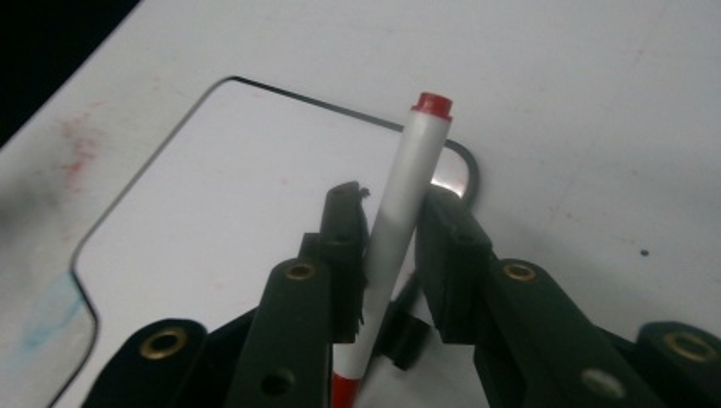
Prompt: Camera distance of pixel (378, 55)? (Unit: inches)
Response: Estimated at 7.8 inches.

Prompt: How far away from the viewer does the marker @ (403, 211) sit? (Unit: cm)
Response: Looks like 9.2 centimeters.

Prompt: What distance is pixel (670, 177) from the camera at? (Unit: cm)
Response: 11.3 centimeters, roughly.

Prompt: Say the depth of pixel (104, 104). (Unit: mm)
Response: Maybe 328 millimeters.

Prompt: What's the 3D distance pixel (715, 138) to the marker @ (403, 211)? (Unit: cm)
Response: 10.3 centimeters

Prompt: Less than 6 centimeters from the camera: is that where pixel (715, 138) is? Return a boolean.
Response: false

